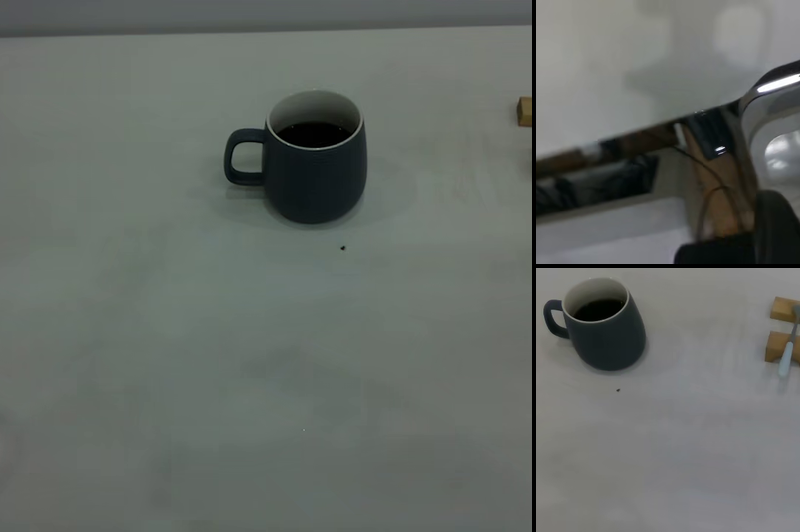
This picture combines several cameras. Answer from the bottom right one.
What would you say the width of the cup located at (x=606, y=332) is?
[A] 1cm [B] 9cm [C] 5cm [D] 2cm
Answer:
B
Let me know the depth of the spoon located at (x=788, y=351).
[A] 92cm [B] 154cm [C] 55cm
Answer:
C
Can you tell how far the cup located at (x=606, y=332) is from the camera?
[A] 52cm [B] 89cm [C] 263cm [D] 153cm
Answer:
A
